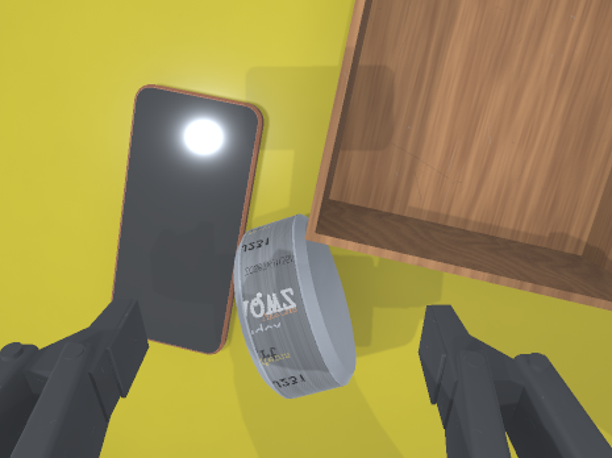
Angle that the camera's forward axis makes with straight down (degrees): 16
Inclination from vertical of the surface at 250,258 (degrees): 35
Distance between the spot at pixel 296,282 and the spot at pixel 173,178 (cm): 11.4
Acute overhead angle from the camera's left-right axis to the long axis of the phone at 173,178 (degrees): 79
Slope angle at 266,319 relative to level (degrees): 17
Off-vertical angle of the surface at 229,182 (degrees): 90
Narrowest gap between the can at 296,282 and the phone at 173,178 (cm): 1.6
